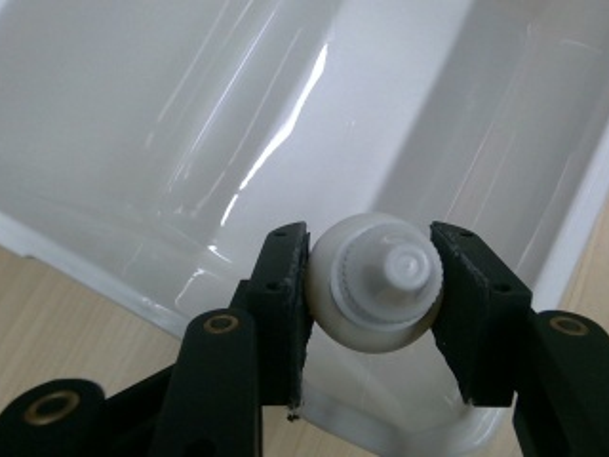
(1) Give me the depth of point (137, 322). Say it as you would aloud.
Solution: Nine inches.
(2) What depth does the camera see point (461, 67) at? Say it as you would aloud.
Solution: Ten inches.
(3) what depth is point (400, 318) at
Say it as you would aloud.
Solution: Three inches.
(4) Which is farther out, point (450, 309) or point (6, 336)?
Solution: Point (6, 336).
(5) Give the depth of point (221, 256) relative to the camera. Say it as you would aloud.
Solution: Nine inches.
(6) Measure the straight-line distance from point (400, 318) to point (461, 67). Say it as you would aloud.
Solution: Eight inches.
